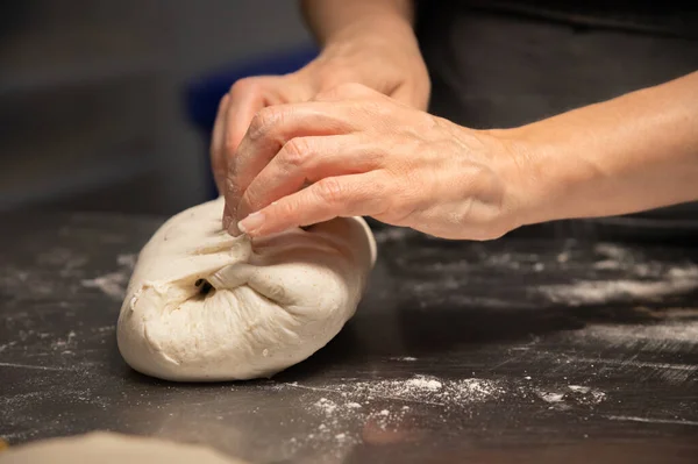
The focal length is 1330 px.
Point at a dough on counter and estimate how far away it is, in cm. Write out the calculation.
Location: (239, 295)
Opposite edges: (118, 326), (371, 265)
Size in pixels = √((371 − 118)² + (326 − 265)²) = 260 px
Real size ≈ 14.5 cm
Distance from the camera = focal length × real size / size in pixels = 1330 × 14.5 / 260 = 74.2 cm
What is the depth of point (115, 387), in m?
0.743
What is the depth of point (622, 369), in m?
0.762
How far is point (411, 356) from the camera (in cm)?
77.8
